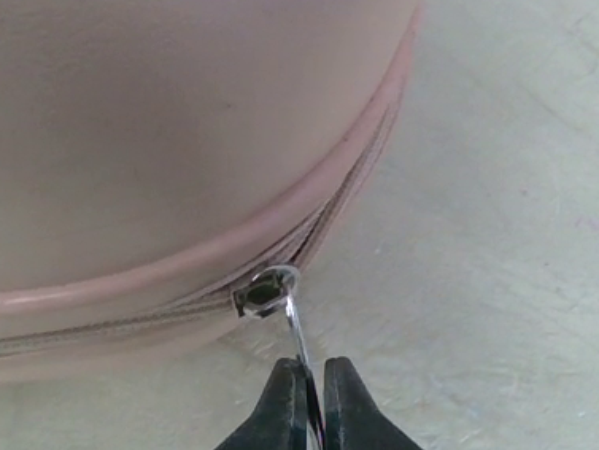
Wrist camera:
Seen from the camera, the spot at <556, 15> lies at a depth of 33 centimeters.
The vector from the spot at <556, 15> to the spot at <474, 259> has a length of 13 centimeters.
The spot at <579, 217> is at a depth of 29 centimeters.
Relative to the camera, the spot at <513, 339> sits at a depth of 27 centimeters.
